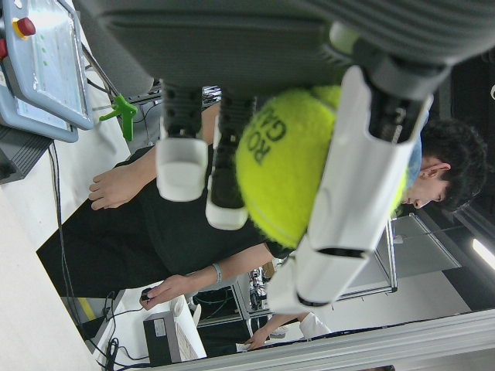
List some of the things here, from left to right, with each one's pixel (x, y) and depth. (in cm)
- green plastic clamp: [121, 107]; 102.7 cm
- black box: [159, 328]; 110.8 cm

